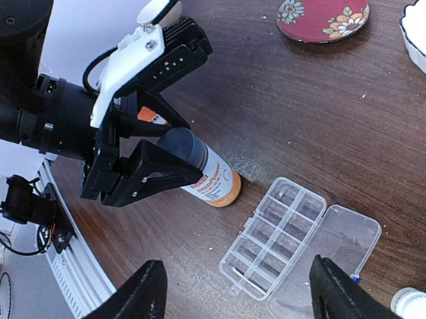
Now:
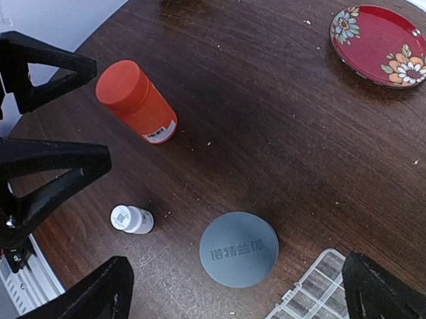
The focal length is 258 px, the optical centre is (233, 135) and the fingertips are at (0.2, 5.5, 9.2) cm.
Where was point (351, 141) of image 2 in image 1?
[298, 93]
